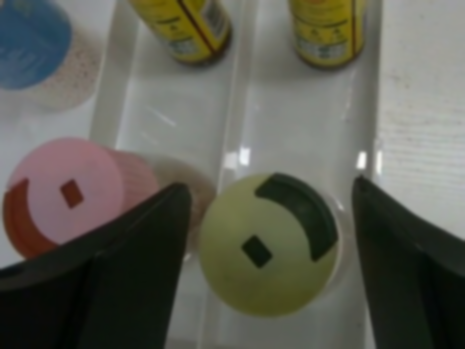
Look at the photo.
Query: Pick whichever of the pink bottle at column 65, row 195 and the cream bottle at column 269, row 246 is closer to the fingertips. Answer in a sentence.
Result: That would be the cream bottle.
